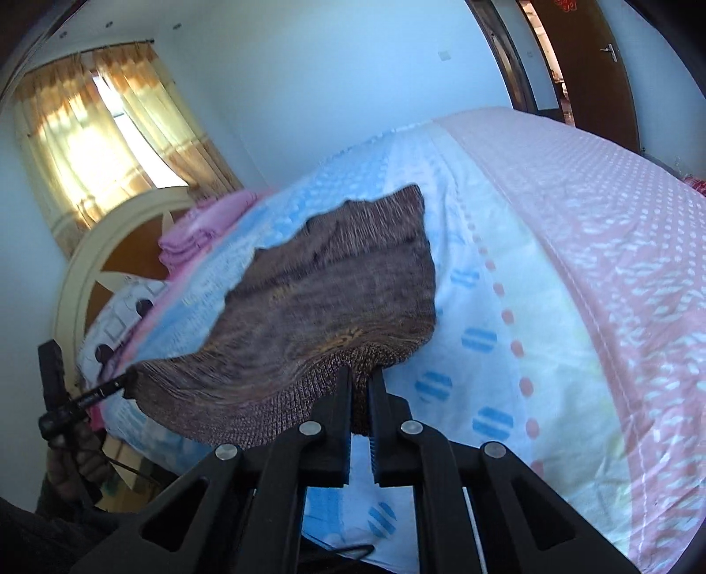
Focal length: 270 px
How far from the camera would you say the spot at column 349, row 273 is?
371 mm
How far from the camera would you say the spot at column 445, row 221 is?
362 mm
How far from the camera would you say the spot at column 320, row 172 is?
1146 mm
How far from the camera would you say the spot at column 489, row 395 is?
180 mm
